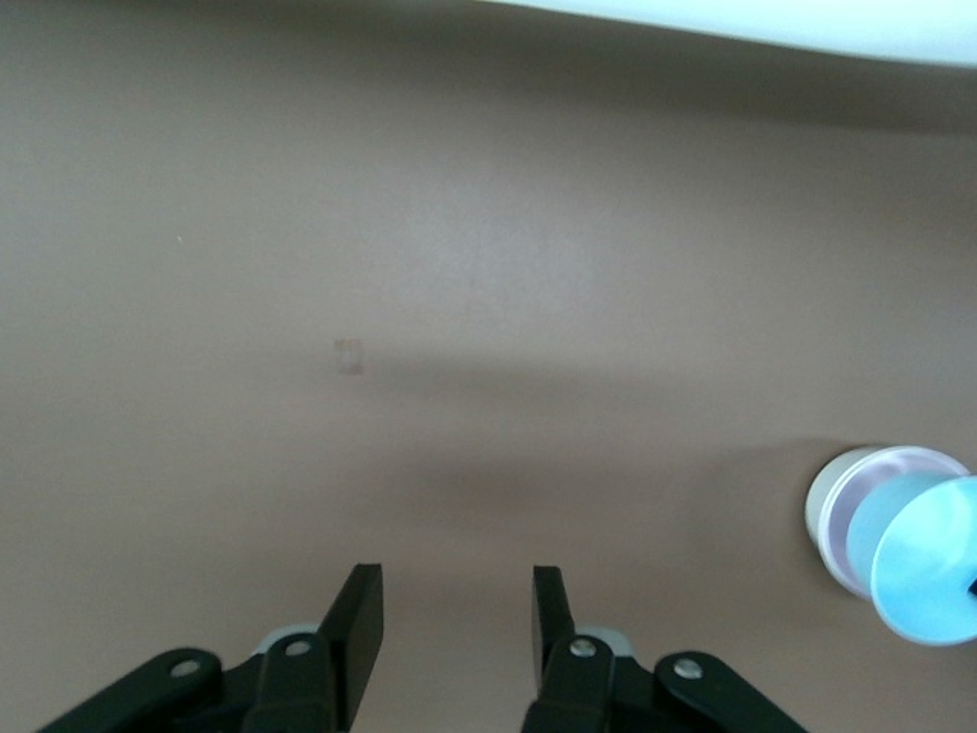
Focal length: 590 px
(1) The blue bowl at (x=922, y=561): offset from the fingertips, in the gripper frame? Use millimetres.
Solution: right: 294 mm, down: 81 mm and forward: 217 mm
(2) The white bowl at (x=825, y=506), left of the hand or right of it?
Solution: right
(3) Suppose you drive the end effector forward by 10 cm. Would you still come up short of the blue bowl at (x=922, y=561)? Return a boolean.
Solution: true
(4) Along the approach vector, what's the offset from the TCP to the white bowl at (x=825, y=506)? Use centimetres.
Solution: ~27.8 cm
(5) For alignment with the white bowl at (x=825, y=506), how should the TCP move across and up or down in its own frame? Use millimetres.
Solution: right: 262 mm and down: 63 mm
